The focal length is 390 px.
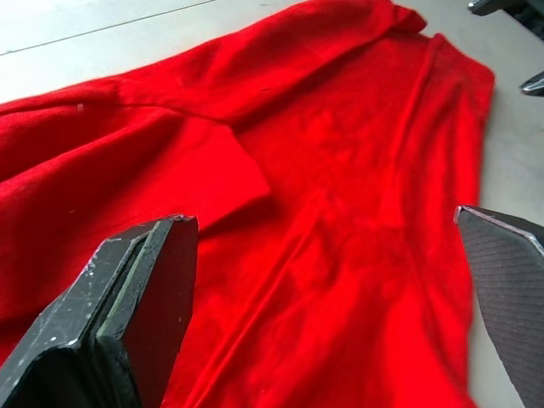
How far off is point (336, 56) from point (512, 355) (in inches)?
10.64

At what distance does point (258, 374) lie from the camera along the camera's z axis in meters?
0.151

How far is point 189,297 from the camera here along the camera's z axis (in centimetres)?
9.2

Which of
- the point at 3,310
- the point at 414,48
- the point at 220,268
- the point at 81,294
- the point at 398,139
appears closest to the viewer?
the point at 81,294

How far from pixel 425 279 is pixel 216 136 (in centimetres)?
13.6

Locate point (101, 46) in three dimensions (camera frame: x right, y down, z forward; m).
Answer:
(-0.100, -0.092, 0.229)

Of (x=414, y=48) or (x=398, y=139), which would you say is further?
(x=414, y=48)

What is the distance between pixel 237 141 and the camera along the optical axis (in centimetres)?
21.5

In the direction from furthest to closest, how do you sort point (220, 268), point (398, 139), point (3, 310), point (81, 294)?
point (398, 139) → point (220, 268) → point (3, 310) → point (81, 294)

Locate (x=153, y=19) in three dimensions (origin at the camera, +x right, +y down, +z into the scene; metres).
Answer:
(-0.080, -0.125, 0.263)

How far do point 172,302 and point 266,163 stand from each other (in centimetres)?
14.9

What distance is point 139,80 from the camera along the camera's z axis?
21.0cm

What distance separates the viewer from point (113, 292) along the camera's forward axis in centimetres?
6.5

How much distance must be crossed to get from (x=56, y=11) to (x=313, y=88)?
16.8 centimetres

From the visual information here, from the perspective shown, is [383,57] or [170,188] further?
[383,57]

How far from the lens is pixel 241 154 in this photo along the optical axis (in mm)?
208

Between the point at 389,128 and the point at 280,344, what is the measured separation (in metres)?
0.184

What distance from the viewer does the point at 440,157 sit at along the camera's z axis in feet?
0.902

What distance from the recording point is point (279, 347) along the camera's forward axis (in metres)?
0.160

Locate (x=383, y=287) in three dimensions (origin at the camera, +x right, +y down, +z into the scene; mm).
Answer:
(56, 42, 193)

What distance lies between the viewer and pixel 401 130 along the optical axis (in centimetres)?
27.9

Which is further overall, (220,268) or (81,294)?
(220,268)

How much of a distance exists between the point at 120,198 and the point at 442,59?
1.078 ft
